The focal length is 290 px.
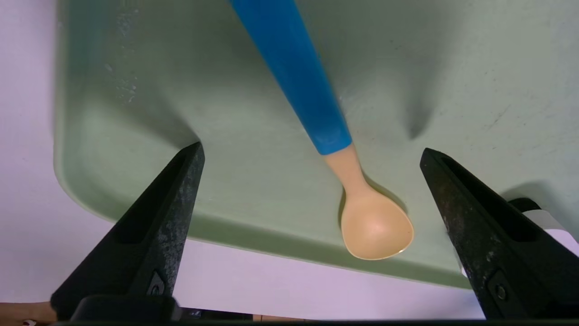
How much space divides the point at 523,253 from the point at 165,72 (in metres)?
0.12

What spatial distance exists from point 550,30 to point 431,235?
13.6 cm

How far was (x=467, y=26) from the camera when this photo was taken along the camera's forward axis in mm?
99

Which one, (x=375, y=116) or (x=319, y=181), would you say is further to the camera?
(x=319, y=181)

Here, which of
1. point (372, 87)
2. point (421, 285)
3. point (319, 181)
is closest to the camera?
point (372, 87)

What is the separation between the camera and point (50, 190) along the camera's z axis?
0.445 feet

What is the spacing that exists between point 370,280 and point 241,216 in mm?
146

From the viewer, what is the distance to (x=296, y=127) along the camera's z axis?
122 millimetres

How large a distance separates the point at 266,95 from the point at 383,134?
0.06m

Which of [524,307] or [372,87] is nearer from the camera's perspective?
[524,307]

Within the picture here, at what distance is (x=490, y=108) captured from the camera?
0.13 metres

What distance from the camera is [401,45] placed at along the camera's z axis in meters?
0.10

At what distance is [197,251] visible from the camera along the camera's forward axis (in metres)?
0.19

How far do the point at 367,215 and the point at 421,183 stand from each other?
1.33 inches

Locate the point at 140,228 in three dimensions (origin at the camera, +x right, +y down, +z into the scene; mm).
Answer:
(-40, 17, 78)

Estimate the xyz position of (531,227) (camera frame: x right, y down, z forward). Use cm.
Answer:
(6.4, 1.6, 7.6)

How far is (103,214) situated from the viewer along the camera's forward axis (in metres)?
0.14

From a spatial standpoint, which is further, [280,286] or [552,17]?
[280,286]

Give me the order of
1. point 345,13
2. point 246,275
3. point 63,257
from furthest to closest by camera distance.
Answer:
1. point 246,275
2. point 63,257
3. point 345,13

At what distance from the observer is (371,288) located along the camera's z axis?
0.855ft

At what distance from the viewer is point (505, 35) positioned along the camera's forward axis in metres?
0.10

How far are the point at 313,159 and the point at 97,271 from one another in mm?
94

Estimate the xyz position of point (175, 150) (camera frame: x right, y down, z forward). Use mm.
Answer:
(-48, -6, 124)
